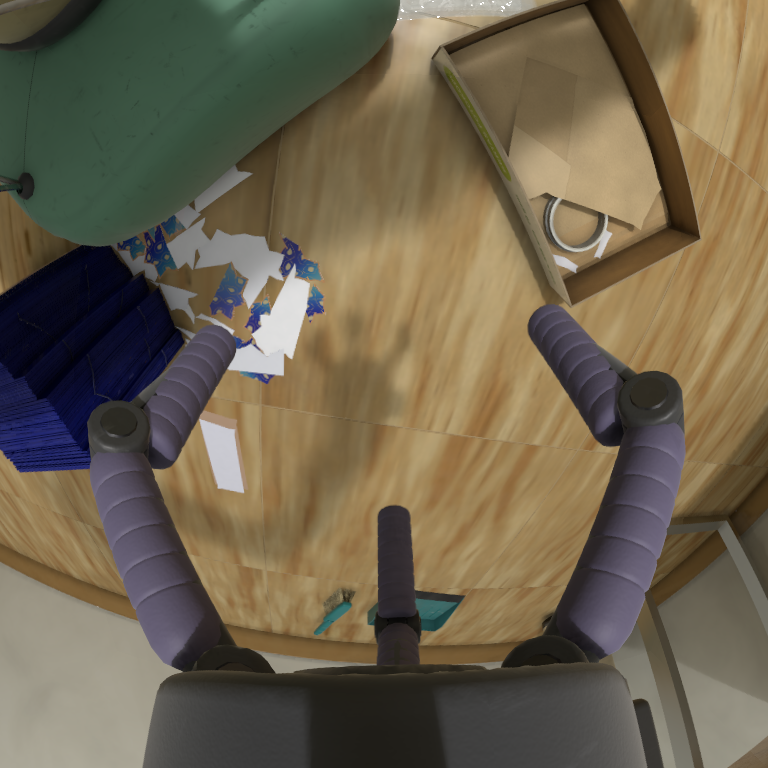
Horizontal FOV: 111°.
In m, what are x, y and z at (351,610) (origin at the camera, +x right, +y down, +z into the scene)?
(-0.105, 0.734, 1.135)

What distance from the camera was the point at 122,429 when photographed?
0.066 metres

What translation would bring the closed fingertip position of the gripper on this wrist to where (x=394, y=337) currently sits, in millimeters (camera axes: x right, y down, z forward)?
(14, -74, 434)

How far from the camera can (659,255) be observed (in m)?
0.417

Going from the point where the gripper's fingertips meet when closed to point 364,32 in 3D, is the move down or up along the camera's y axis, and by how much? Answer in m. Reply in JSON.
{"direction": "up", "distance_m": 0.297}

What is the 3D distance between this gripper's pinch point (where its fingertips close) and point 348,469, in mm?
618

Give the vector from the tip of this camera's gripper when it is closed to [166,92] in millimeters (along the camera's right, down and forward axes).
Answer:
(-165, -227, 79)

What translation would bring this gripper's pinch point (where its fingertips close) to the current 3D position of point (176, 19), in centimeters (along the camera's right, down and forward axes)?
(-15.4, -27.7, 4.4)

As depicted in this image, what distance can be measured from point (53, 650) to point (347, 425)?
63.73 inches

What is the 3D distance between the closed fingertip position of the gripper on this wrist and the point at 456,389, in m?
0.502

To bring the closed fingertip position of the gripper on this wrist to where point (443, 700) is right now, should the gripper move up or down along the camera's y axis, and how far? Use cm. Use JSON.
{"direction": "down", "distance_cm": 2.2}

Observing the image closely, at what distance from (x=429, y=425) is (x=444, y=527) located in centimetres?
31.7

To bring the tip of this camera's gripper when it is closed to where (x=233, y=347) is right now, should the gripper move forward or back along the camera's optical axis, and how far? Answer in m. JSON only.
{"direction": "back", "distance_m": 0.020}

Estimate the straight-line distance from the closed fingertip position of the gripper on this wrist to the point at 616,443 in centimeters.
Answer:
7.4

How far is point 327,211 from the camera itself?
45.7 cm

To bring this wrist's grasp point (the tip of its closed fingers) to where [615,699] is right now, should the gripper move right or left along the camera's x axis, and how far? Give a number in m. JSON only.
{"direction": "right", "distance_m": 0.028}

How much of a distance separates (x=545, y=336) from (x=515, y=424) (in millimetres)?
602

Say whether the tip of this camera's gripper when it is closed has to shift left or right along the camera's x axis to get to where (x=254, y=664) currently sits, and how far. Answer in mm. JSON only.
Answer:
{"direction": "left", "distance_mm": 20}

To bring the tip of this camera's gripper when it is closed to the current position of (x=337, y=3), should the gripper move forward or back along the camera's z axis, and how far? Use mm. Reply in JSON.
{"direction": "forward", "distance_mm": 59}

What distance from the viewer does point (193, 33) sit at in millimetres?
183
